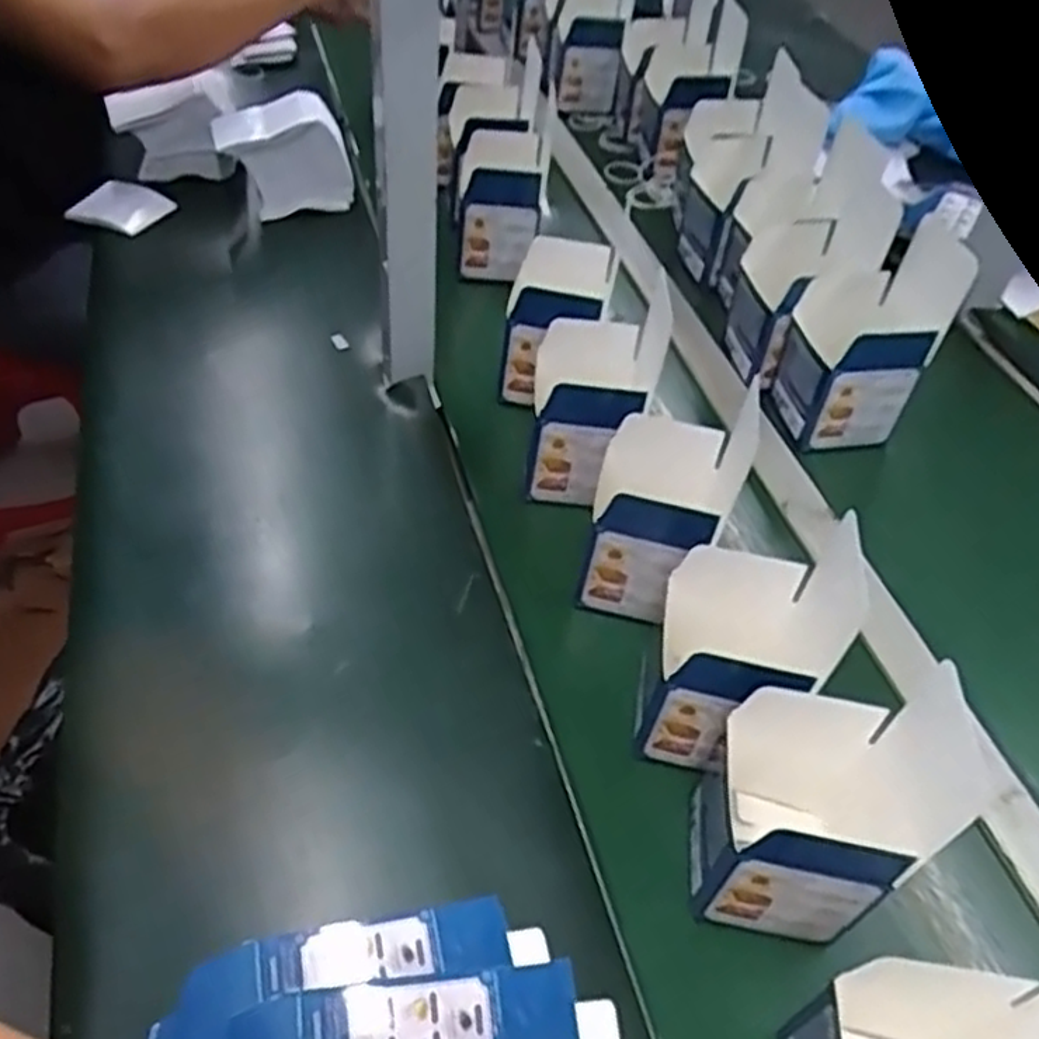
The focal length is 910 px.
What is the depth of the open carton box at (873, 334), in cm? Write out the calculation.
Edges: (930, 217), (798, 449)
Physical span ≈ 22.1 cm
Apparent span = sqrt((930 - 798)^2 + (449 - 217)^2) = 267 px
Distance from the camera = focal length * physical span / apparent span = 910 * 22.1 / 267 = 75.3 cm
